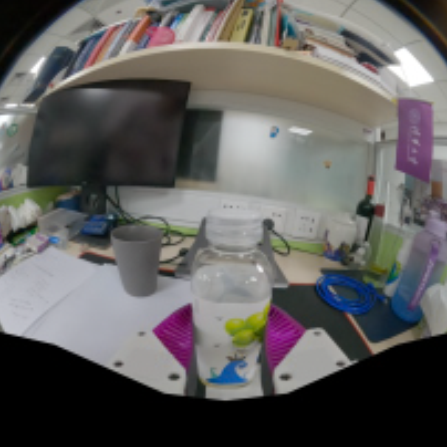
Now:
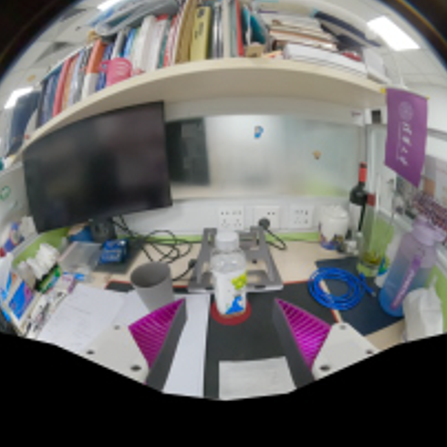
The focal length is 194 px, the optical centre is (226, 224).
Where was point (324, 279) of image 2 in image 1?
[331, 285]
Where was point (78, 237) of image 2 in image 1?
[66, 205]
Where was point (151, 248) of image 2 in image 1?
hidden
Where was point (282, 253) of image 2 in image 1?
[283, 258]
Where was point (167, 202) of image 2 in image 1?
[169, 181]
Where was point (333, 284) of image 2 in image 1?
[341, 289]
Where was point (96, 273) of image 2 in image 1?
[73, 243]
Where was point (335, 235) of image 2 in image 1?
[342, 243]
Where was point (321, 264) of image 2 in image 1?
[327, 272]
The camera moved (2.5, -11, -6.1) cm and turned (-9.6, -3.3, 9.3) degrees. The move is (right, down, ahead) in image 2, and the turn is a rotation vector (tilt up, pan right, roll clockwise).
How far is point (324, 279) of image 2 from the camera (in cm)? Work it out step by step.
In image 1: (331, 285)
Lens distortion: too large to triangulate
Depth ≈ 44.9 cm
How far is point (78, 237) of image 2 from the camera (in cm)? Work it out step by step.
In image 1: (66, 205)
Lens distortion: too large to triangulate
Depth ≈ 56.1 cm
